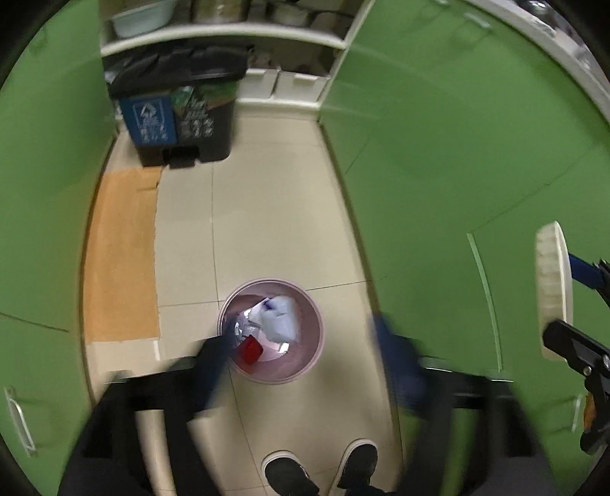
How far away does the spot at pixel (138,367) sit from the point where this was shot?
about 47.0 centimetres
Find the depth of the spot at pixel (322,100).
about 85.6 centimetres
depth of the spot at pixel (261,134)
about 85.1 centimetres
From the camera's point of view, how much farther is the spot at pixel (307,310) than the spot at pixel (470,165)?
about 15.4 centimetres
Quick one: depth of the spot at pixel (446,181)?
about 39.7 centimetres
